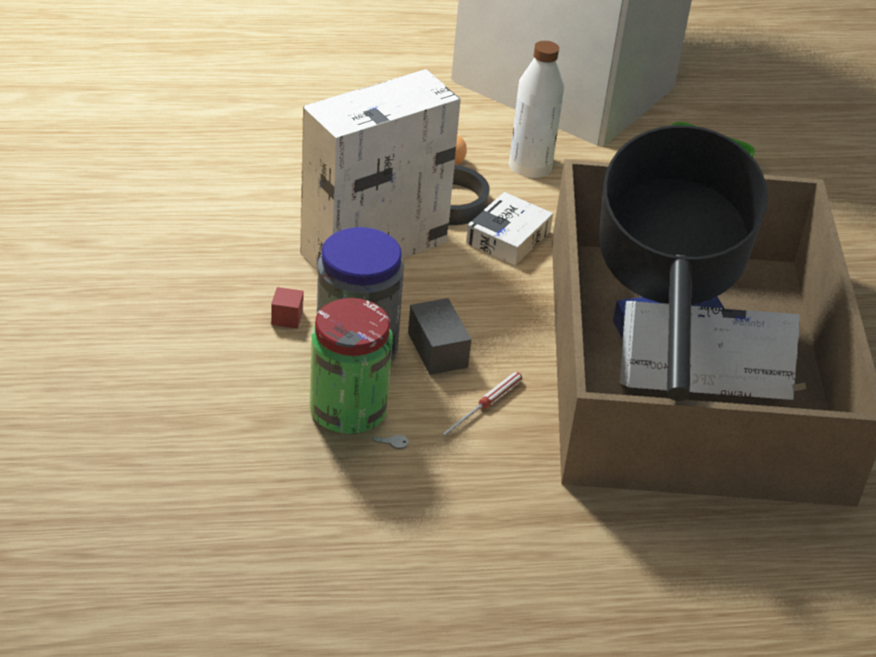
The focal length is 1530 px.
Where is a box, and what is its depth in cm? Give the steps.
Position in the image: (509, 228)
Edge pixels: (479, 214), (539, 241)
Span in pixels = √((539 - 479)² + (241 - 214)²) = 66 px
True span ≈ 7.8 cm
Distance from the camera = focal length · true span / span in pixels = 1530 · 7.8 / 66 = 180.8 cm
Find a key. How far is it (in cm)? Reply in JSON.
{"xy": [393, 441], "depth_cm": 155.9}
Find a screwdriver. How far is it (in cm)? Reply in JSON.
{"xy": [491, 397], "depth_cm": 160.7}
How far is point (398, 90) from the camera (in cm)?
169.2
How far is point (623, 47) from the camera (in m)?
1.910
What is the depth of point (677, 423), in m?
1.474
